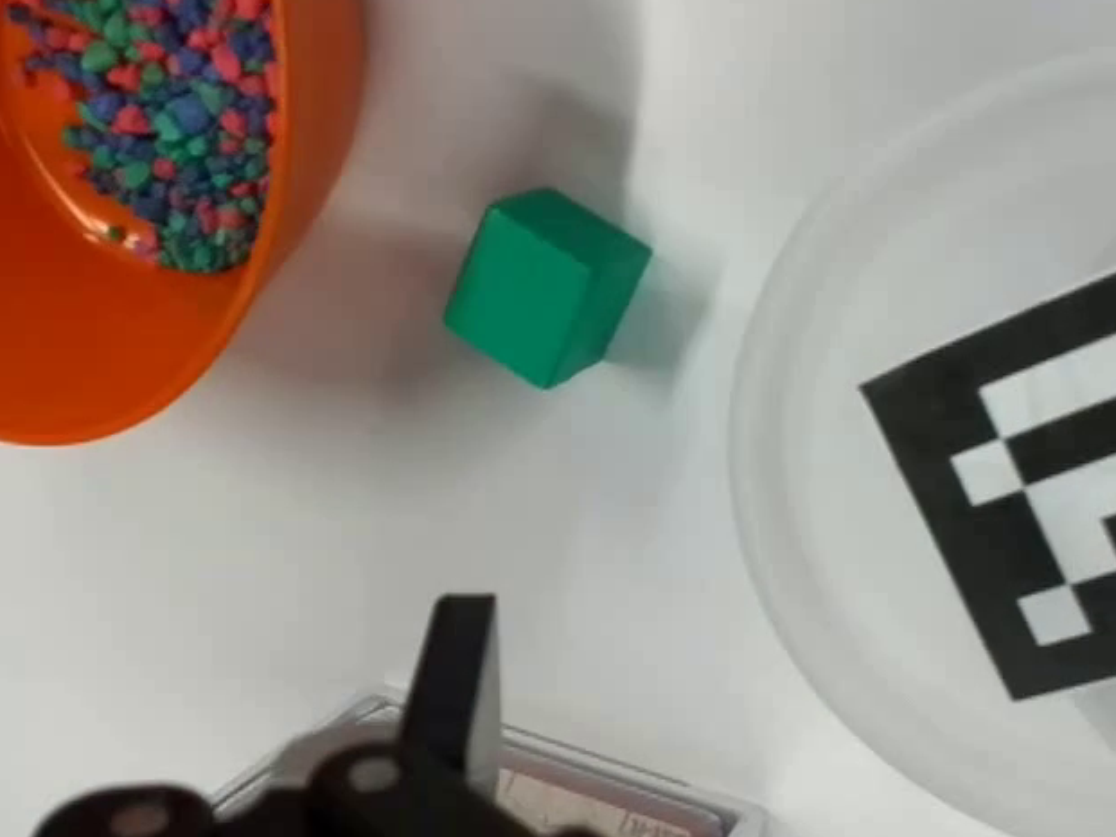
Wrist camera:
- Does a 2 cm opening suffice to grasp the green block located at (549, 275) across its width?
- No
